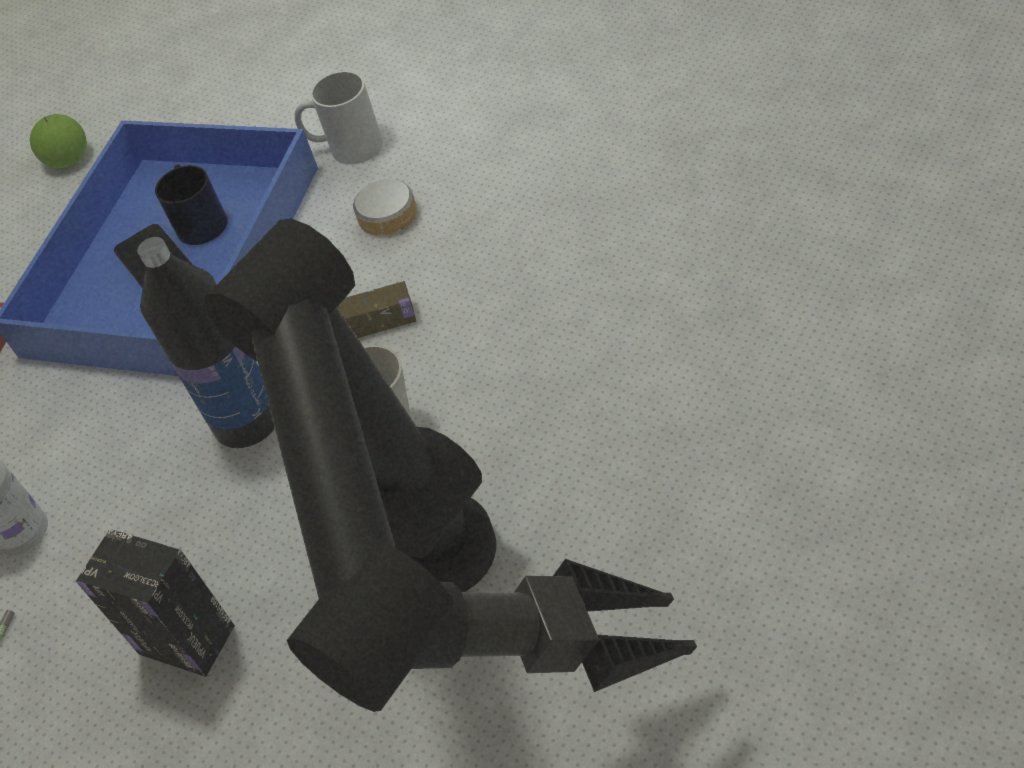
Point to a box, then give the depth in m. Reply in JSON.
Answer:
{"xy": [156, 601], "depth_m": 1.280}

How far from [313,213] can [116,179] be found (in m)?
0.321

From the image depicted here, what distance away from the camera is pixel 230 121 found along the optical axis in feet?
6.551

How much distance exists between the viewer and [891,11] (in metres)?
1.892

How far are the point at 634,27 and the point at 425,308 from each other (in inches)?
24.18

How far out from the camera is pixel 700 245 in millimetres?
1666

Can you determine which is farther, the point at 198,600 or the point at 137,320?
the point at 137,320

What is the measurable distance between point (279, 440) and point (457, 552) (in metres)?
0.354

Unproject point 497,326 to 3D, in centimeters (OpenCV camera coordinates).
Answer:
(-1.9, -7.3, 163.9)

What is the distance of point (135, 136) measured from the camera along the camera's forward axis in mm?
1930

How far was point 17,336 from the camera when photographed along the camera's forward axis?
1.705 metres

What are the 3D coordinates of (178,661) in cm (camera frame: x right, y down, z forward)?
(-36.0, 30.0, 138.6)

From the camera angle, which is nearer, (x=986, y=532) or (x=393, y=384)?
(x=986, y=532)

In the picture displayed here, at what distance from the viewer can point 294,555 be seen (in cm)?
147.4

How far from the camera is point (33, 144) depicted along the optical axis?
1948 mm

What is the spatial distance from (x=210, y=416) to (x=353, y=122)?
0.519 meters

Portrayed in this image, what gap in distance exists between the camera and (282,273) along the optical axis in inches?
44.63

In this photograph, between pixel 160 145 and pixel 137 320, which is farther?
pixel 160 145
